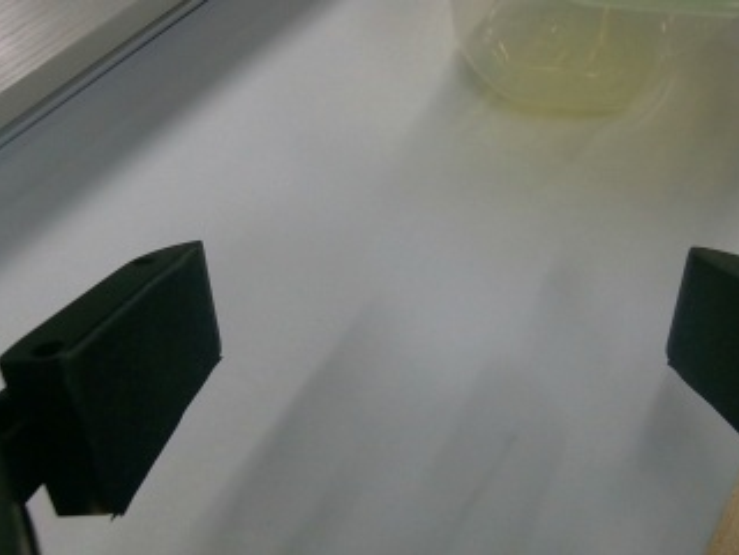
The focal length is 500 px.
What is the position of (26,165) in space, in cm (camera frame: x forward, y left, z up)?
(17.9, 11.7, 3.8)

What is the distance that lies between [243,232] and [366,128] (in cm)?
5.4

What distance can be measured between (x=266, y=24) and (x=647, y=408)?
19.2 centimetres

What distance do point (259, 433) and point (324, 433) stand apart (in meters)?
0.016

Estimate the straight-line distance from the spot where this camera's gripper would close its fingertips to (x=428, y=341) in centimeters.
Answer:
2.3

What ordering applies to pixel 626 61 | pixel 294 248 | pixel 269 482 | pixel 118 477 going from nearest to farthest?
pixel 118 477, pixel 269 482, pixel 294 248, pixel 626 61

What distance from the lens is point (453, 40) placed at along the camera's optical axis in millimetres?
186

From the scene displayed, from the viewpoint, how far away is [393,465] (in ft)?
0.383

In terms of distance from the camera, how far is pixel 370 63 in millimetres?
185

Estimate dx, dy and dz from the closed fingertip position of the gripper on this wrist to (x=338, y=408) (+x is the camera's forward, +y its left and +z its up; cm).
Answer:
(1.4, 2.7, -2.6)

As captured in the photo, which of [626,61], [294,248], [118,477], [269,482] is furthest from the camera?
[626,61]

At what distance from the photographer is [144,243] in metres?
0.157

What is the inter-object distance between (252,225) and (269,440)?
0.214ft

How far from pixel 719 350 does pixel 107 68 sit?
217 millimetres

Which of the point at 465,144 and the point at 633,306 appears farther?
the point at 465,144

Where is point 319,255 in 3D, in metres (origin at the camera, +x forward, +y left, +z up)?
(0.148, 0.014, 0.006)

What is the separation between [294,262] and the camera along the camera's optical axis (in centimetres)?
14.8

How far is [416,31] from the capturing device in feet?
0.626

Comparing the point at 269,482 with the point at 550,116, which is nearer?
the point at 269,482

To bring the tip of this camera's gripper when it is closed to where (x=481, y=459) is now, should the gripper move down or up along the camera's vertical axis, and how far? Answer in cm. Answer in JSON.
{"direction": "down", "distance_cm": 3.6}

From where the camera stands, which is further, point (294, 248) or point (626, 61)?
point (626, 61)

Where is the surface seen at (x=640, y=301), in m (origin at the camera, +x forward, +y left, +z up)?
(0.129, -0.073, -0.007)

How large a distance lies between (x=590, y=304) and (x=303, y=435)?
0.082 meters

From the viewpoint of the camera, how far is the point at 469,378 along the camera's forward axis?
0.125 m

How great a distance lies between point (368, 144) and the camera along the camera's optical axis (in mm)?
166

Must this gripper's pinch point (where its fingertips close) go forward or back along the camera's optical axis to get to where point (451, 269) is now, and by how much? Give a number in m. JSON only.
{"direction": "forward", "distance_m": 0.029}

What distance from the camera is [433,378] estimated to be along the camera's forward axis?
0.126m
